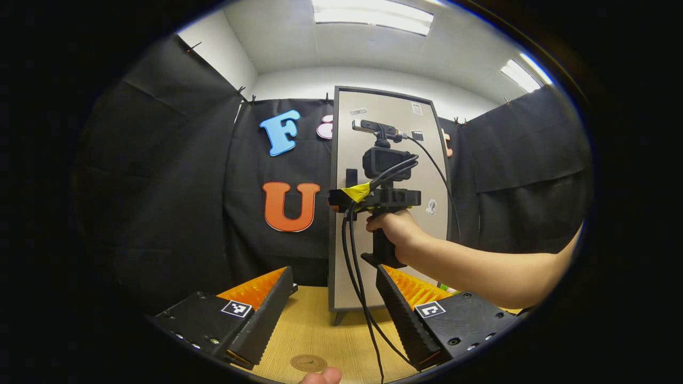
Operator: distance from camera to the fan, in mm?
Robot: no fan in this image
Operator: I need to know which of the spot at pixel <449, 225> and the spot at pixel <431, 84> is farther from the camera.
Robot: the spot at pixel <431, 84>
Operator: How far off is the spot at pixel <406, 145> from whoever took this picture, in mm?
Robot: 488mm
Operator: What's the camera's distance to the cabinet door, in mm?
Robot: 476mm
